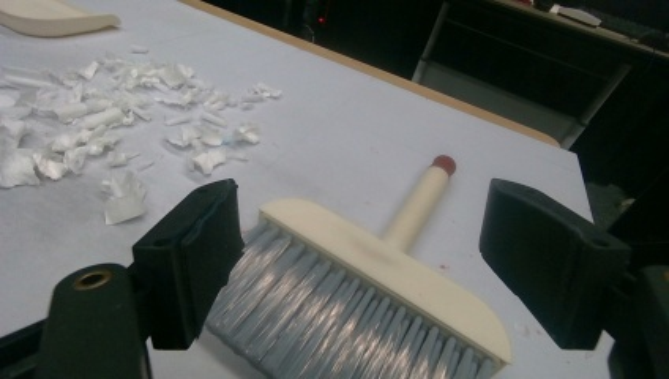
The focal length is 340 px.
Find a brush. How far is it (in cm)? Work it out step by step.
Pixel: (333, 308)
Edges: (214, 334), (438, 273)
Size in pixels = sqrt((438 - 214)^2 + (334 - 273)^2) = 232 px
Actual size ≈ 12.4 cm
Distance from the camera = focal length * actual size / size in pixels = 340 * 12.4 / 232 = 18.2 cm
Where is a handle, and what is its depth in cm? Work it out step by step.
Pixel: (407, 223)
Edges: (408, 194), (433, 209)
Size in pixels = sqrt((433 - 408)^2 + (209 - 194)^2) = 29 px
Actual size ≈ 2.3 cm
Distance from the camera = focal length * actual size / size in pixels = 340 * 2.3 / 29 = 27.0 cm
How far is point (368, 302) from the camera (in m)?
0.179
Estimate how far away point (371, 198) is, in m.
0.283
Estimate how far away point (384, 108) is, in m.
0.421
